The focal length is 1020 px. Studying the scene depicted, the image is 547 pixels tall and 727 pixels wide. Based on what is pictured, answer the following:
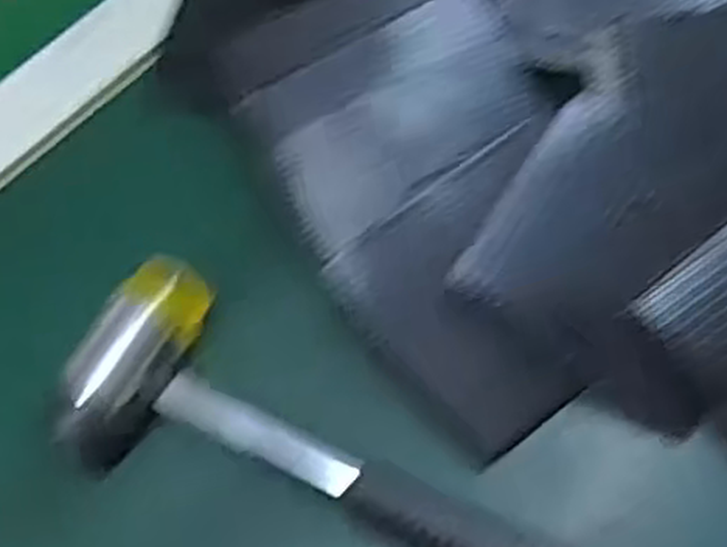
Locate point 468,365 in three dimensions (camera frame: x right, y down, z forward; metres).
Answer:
(0.041, 0.036, 0.392)

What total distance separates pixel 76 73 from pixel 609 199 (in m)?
0.250

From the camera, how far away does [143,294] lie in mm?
397

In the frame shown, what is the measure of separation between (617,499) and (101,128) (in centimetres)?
27.8

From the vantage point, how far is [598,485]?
0.381 m

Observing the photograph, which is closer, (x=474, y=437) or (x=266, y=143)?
(x=474, y=437)

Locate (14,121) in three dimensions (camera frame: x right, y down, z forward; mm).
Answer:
(-158, -68, 474)

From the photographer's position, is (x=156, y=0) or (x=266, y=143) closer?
(x=266, y=143)

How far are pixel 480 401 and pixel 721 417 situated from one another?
0.303 feet

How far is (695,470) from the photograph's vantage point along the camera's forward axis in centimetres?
37.9

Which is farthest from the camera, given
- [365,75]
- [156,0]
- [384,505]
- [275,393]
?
[156,0]

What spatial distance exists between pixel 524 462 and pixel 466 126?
0.145 meters

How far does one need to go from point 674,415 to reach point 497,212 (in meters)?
0.106

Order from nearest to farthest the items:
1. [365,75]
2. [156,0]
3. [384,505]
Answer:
[384,505] → [365,75] → [156,0]

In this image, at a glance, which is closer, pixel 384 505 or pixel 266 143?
pixel 384 505

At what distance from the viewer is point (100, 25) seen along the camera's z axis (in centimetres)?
49.5

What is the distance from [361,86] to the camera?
0.445 m

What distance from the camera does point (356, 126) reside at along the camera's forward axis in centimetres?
43.8

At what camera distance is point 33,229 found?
43.9 cm

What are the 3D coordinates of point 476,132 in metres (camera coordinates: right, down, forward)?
(0.048, -0.059, 0.432)

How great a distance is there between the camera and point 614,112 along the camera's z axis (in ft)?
1.401

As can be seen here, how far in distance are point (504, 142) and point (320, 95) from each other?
0.081 metres

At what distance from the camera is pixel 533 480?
0.382 meters
